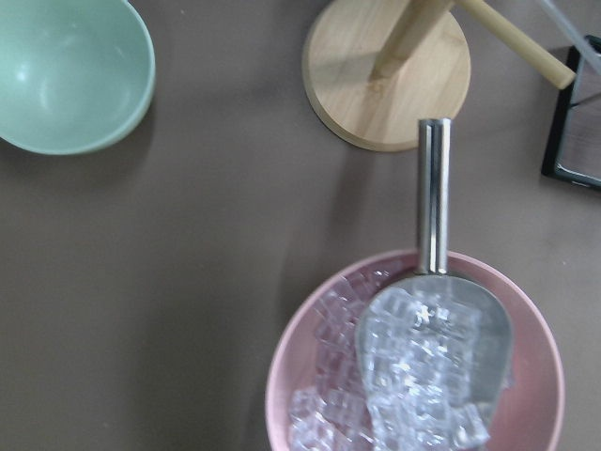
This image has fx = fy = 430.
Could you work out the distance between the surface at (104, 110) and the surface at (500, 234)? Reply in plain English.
About 36.4 centimeters.
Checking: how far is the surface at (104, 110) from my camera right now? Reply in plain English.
36.5 centimeters.
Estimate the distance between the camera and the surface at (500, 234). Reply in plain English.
It's roughly 39.5 centimeters from the lens.
